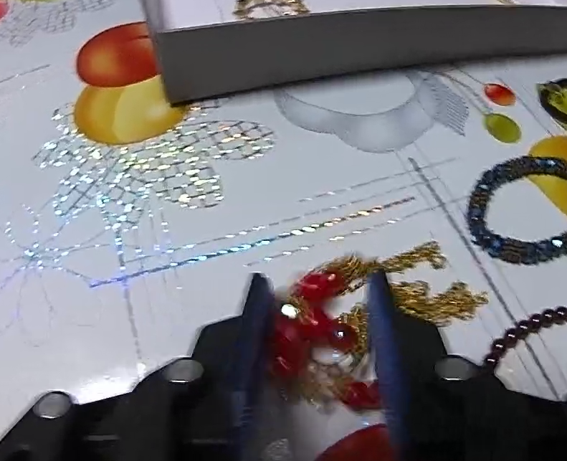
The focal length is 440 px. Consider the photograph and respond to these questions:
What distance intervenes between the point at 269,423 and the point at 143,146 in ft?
0.380

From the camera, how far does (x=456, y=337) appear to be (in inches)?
5.08

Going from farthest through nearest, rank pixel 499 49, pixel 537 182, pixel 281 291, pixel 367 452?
pixel 499 49, pixel 537 182, pixel 281 291, pixel 367 452

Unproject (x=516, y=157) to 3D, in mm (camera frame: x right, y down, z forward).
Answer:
(101, -30, 171)

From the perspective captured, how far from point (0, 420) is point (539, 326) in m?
0.177

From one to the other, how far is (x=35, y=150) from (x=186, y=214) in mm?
82

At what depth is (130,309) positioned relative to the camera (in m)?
0.133

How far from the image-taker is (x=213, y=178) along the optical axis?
16.3cm

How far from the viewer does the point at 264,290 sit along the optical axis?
11.9 centimetres

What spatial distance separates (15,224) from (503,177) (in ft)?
0.644

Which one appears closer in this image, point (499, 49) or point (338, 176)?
point (338, 176)

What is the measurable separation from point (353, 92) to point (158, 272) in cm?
11.7

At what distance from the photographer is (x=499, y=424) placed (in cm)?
6.4

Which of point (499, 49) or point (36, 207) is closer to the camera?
point (36, 207)

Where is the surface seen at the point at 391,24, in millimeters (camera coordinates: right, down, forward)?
(46, -90, 174)

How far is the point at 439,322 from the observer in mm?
132

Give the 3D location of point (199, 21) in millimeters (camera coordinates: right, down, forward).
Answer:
(-48, -113, 219)

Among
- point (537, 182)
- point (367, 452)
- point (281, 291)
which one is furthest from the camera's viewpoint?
point (537, 182)

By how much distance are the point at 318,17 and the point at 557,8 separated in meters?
0.143

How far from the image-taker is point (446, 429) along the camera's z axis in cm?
6.9

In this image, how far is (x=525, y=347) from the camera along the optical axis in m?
0.125

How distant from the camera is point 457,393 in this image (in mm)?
73

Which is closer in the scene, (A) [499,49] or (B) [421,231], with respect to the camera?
(B) [421,231]
